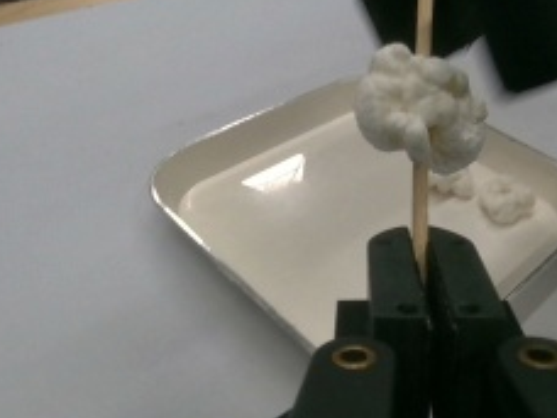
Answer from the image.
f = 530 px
Of the white tray at <211, 169> and point <238, 45>, the camera is closer to the white tray at <211, 169>.
The estimated depth of point <538, 407> from the camera is 6 cm.
Point <546, 179> is farther from the camera than point <294, 372> by 5 cm.
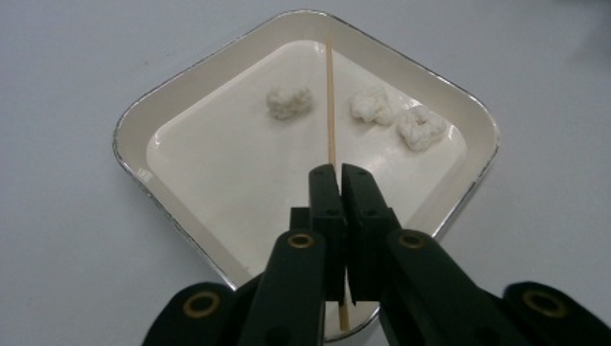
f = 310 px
Of the white tray at <136, 136> and point <104, 54>, the camera is closer to the white tray at <136, 136>.
The estimated depth of point <415, 221> from the camera is 15 cm.
The thin wooden skewer at <330, 101> is farther from the camera than point <469, 228> by 3 cm.
